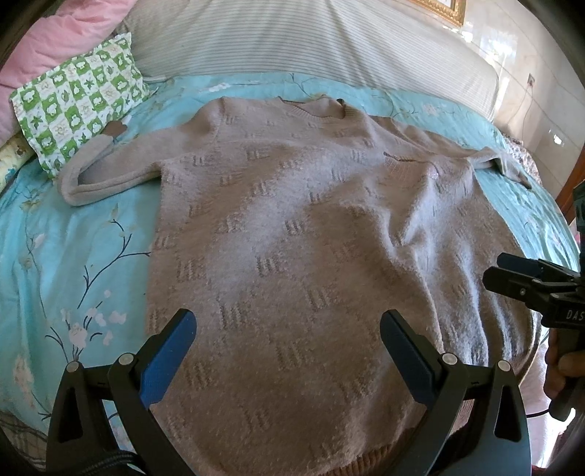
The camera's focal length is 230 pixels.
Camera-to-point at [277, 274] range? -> Estimated at 5.9 inches.
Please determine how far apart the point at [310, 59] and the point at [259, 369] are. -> I'd say 24.7 inches.
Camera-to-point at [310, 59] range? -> The point at [310, 59] sits about 16.7 inches away.
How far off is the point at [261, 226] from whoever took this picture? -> Roughly 6.8 inches.
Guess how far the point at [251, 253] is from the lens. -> It's roughly 6.2 inches from the lens.
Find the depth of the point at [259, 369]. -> It's 4.3 inches away.
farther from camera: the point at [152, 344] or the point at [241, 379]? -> It's the point at [241, 379].
